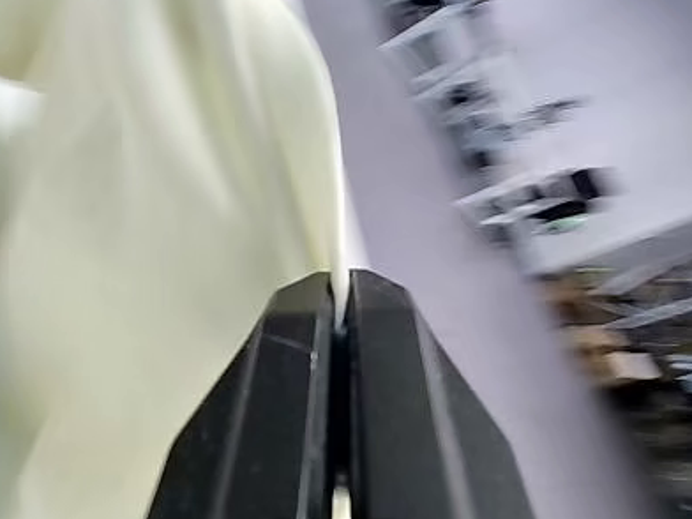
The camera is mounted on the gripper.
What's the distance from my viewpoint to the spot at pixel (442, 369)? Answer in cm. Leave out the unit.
6.6

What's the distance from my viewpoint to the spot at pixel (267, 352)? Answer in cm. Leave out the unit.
6.9

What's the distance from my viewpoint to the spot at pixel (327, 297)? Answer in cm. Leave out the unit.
8.1

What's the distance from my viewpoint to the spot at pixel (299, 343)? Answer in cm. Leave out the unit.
7.0

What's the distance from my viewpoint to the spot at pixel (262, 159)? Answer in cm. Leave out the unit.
11.5

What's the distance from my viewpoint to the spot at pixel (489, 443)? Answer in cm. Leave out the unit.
6.2

